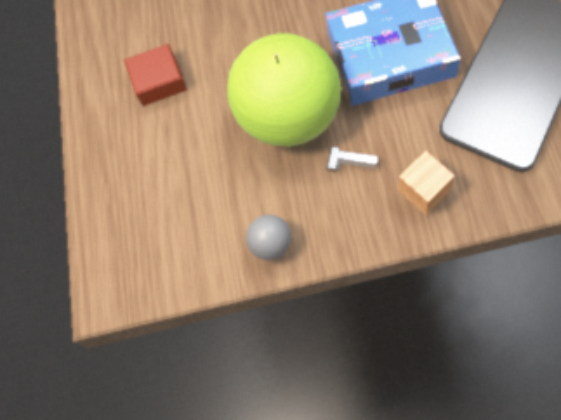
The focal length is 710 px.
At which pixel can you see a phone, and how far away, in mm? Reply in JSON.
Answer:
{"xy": [518, 78], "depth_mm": 520}

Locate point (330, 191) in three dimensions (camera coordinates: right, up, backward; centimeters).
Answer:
(3.7, 1.3, -51.8)

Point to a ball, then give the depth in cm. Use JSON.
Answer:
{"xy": [268, 236], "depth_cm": 48.0}

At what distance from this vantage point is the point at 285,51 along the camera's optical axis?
479mm

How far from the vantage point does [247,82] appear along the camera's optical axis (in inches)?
18.87

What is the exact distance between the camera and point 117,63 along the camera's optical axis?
22.87 inches

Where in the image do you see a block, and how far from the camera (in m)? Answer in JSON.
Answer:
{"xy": [426, 183], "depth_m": 0.481}

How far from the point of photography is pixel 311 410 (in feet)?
4.344

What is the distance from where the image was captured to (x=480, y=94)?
52.0cm

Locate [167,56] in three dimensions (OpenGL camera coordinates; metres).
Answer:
(-0.086, 0.118, -0.553)

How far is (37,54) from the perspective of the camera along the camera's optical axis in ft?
5.519

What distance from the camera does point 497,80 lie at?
20.56 inches

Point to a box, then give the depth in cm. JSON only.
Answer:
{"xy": [391, 45], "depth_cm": 52.1}

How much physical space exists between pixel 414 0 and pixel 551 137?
150 mm

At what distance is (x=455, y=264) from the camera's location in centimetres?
137.8
